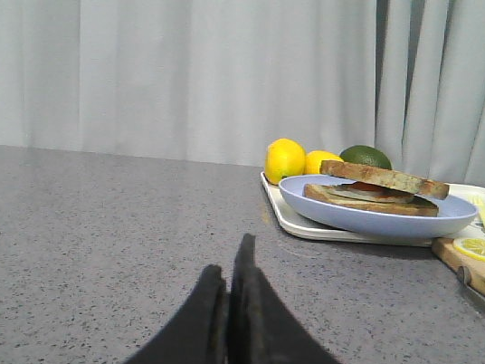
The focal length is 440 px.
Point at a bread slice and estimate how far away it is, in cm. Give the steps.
Location: (395, 180)
Endpoints: (322, 164), (448, 191)
Span in the image = √((448 - 322)² + (191 - 164)²) = 129 px
Physical span ≈ 14.0 cm
Distance = focal length × physical span / span in the image = 440 × 14.0 / 129 = 47.8 cm
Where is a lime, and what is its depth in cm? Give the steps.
Location: (361, 154)
Endpoints: (342, 151), (389, 159)
Span in the image = √((389 - 342)² + (159 - 151)²) = 48 px
Physical span ≈ 6.9 cm
Distance = focal length × physical span / span in the image = 440 × 6.9 / 48 = 63.2 cm
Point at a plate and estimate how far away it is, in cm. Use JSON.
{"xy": [366, 224], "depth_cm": 43.8}
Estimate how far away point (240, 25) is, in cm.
73.3
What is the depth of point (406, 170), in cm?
82.8
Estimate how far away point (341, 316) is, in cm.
33.1
